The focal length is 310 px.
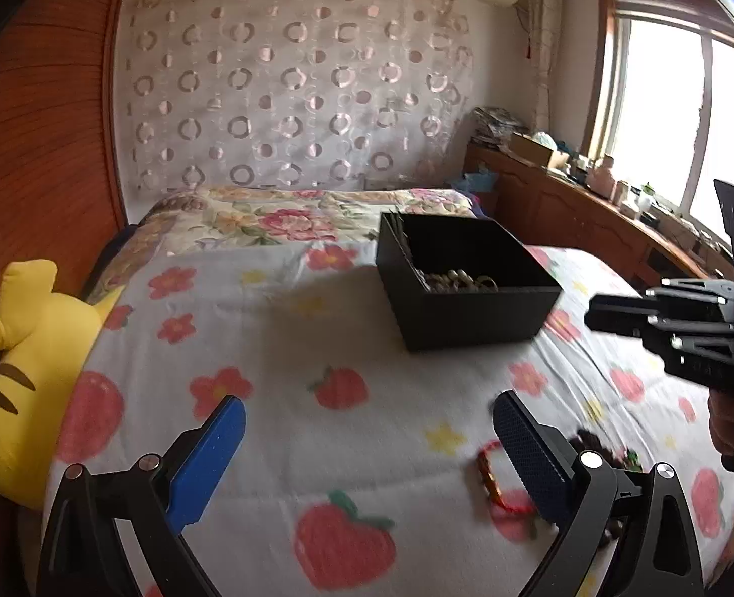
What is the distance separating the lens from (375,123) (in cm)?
181.5

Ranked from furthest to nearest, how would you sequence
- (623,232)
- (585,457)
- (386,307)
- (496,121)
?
(496,121) > (623,232) > (386,307) > (585,457)

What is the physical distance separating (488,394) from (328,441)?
0.374ft

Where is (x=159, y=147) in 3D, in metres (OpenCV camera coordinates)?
(-1.324, -0.978, 1.470)

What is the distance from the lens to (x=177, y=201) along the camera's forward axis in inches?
39.96

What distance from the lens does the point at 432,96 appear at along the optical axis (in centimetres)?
173.6

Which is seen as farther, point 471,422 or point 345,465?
point 471,422

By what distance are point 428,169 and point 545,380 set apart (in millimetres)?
2106

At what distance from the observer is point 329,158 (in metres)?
1.889

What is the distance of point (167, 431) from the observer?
0.146m

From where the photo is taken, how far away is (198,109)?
1.428 metres

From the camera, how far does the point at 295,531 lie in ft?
0.382

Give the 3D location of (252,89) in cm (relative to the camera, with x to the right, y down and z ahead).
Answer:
(-69.4, -127.1, 146.5)

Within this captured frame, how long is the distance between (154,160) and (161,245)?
131.0cm

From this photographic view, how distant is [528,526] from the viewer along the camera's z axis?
0.119 m

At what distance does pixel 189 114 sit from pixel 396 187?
1510 millimetres

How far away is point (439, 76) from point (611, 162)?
4.032 feet

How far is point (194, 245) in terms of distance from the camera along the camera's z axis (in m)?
0.805

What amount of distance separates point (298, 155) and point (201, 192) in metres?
0.911

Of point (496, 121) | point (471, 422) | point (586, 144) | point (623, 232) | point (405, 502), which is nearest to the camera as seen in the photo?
point (405, 502)

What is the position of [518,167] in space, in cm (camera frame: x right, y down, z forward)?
(92.4, -81.2, 162.0)

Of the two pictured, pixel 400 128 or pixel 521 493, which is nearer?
pixel 521 493
